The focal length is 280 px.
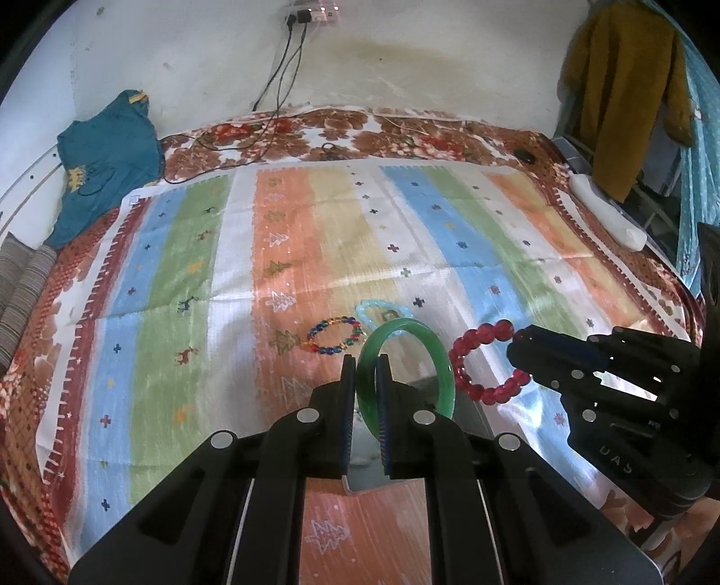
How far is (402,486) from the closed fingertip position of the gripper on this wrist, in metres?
0.193

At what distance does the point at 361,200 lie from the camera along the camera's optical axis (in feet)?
1.807

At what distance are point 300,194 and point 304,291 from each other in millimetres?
268

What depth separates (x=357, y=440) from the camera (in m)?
0.258

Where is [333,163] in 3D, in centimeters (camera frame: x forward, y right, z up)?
(66.6, -8.3, 35.3)

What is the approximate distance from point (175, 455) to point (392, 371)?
11.01 inches

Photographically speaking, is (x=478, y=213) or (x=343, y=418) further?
(x=478, y=213)

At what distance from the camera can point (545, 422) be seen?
0.931ft

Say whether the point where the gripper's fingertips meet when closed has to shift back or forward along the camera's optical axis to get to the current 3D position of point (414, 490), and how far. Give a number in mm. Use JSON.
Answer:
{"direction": "forward", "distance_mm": 99}

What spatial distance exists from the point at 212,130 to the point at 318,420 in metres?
1.007

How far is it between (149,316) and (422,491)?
429 mm

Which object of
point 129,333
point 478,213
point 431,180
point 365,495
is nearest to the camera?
point 365,495

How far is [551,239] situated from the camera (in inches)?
22.44

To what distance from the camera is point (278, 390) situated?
28.9 cm

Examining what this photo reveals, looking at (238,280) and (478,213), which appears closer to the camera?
(238,280)

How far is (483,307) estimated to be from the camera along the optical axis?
15.77 inches

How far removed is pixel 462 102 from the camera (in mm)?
856

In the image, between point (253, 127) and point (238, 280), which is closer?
point (238, 280)

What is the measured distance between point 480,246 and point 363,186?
29.1 cm

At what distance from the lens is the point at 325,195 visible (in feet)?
1.813

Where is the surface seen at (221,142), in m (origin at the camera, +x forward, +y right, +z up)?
(0.688, -0.451, 0.486)

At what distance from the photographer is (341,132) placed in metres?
0.761

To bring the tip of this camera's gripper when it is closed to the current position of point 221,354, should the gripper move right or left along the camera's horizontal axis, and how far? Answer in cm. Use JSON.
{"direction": "left", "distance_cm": 17.8}

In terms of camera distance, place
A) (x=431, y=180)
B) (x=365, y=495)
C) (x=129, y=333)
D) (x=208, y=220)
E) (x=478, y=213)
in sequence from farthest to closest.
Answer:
1. (x=431, y=180)
2. (x=478, y=213)
3. (x=208, y=220)
4. (x=129, y=333)
5. (x=365, y=495)

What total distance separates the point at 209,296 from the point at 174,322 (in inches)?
2.60

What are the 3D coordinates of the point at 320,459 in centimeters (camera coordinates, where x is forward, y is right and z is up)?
(6.3, -1.2, -4.3)

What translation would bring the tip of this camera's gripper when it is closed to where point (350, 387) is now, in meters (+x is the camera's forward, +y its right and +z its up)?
(-0.035, -0.005, 0.003)
